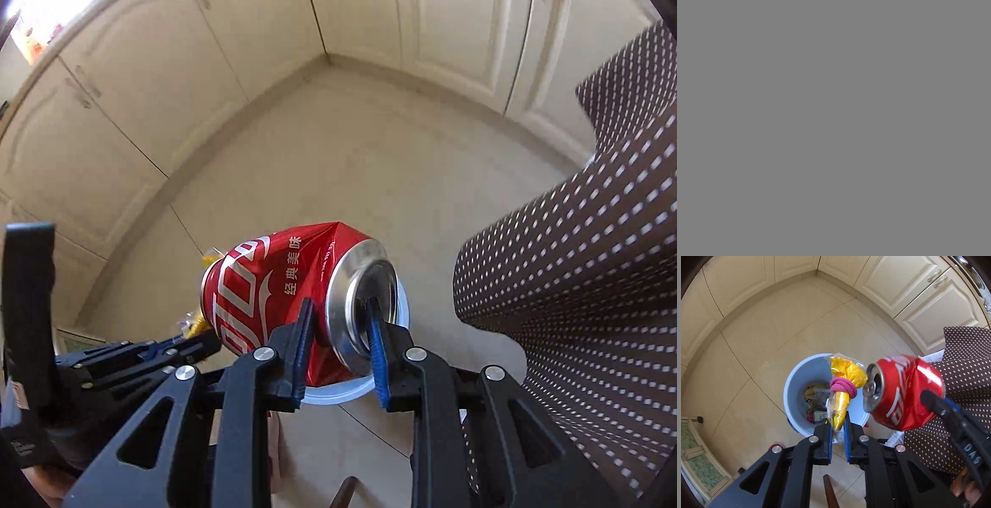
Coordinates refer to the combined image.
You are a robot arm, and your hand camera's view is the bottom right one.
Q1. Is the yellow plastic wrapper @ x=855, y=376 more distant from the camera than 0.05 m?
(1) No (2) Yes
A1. (2) Yes

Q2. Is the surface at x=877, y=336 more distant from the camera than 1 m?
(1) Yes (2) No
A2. (2) No

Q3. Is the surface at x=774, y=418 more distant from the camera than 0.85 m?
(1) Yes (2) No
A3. (2) No

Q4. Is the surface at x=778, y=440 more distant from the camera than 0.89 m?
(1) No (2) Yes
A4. (1) No

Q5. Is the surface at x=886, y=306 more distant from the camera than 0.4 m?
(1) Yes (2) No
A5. (1) Yes

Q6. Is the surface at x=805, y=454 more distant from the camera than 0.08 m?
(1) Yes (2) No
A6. (2) No

